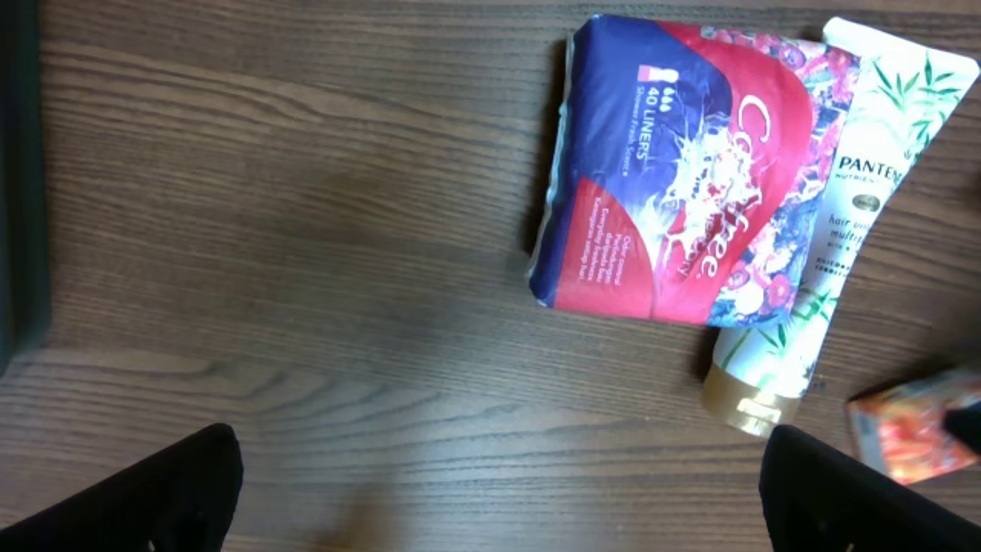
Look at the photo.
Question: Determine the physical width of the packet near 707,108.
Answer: ~0.118 m

